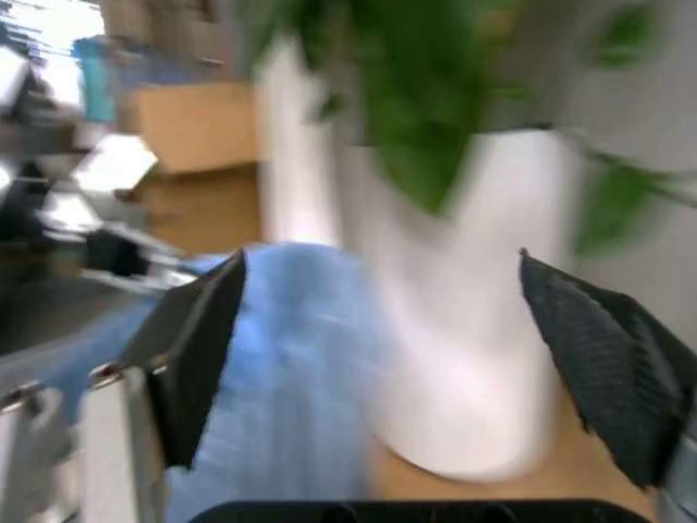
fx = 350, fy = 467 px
- How far into the scene is point column 395, row 278, counting from the camera?
- 0.583 m
- How far into the scene is point column 437, row 399, counting from the camera?
- 0.583 m
- How far into the scene is point column 394, row 70, counting from the camera?
- 0.421 m
- How far into the scene is point column 601, row 268, counting from the camera?
- 0.810 m
- How far into the scene is point column 555, row 169, counting from the camera?
- 0.495 m
- How far into the scene is point column 478, row 361, counting from the camera?
- 0.549 m
